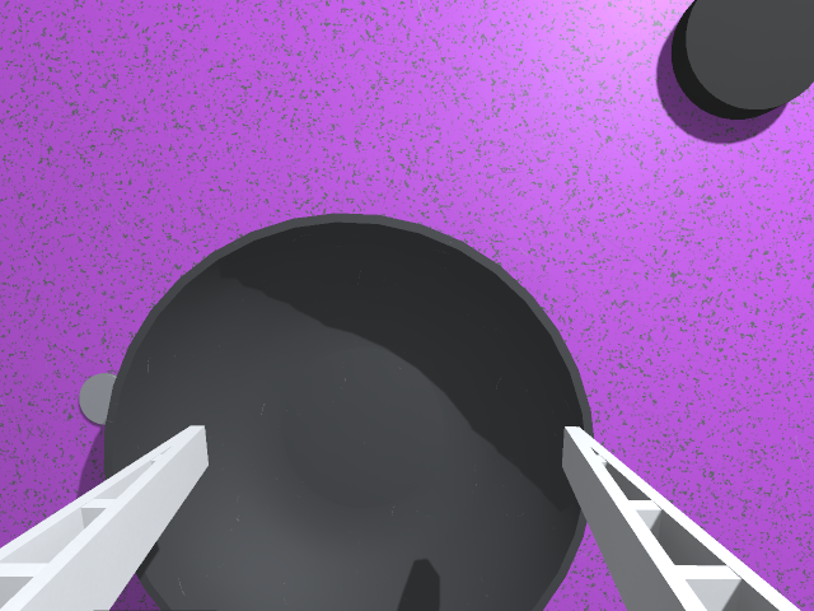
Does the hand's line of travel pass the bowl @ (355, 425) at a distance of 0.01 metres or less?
No
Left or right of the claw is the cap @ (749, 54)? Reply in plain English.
Measured against the claw, the cap @ (749, 54) lies right.
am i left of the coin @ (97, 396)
No
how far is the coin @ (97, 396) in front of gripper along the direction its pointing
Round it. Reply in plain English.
In the pointing direction, the distance still to close between the jaws and the coin @ (97, 396) is 0.07 metres.
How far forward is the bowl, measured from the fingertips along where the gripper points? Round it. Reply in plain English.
The fingertips would draw level with the bowl after a forward move of 0.07 metres.
